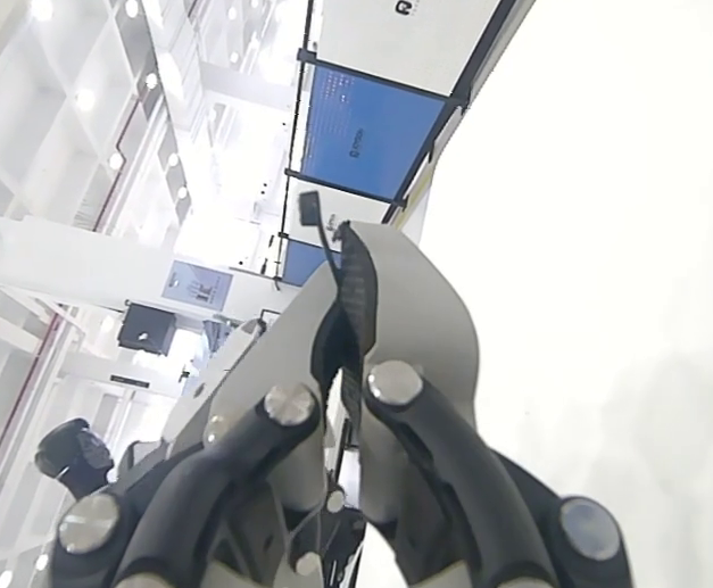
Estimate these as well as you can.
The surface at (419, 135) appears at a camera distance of 3207 millimeters.
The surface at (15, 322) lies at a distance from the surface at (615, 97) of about 6937 millimeters.
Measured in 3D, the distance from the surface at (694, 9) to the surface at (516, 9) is 2443 millimeters.
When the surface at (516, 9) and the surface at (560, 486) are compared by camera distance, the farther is the surface at (516, 9).
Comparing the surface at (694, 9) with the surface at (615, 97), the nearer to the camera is the surface at (694, 9).
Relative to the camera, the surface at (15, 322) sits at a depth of 5885 millimeters.
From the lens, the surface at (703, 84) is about 215 millimeters away.
